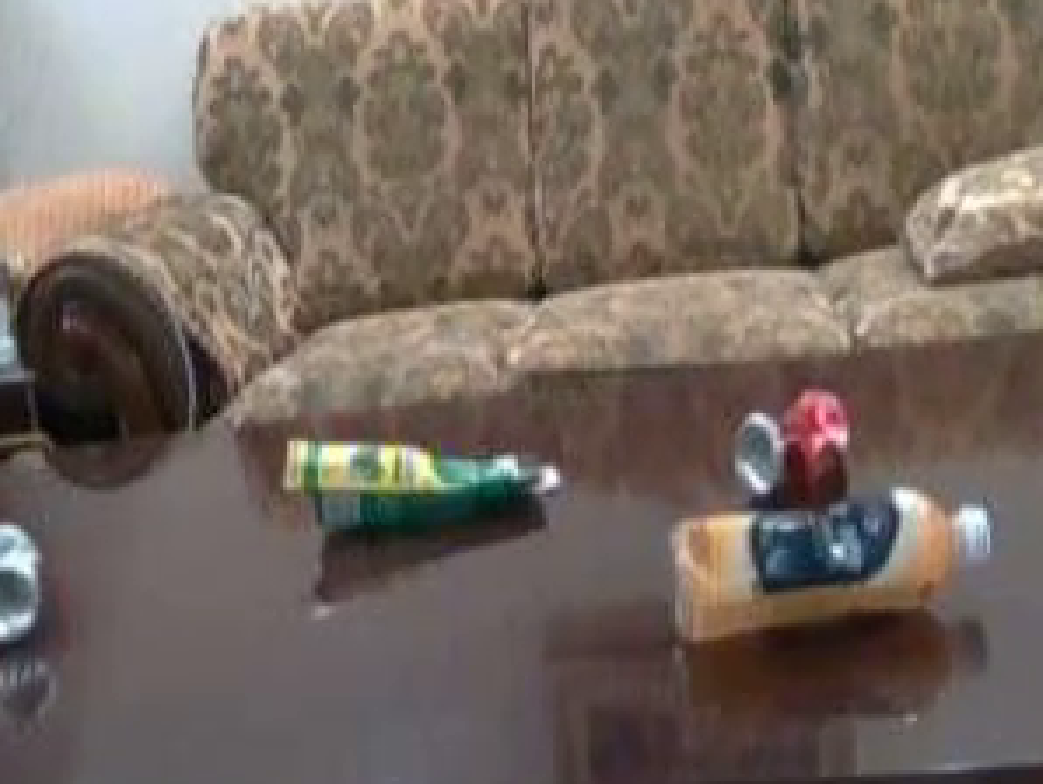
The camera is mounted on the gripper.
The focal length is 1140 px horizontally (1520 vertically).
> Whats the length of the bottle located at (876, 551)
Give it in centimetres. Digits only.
22.0
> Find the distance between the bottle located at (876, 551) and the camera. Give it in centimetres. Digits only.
77.3
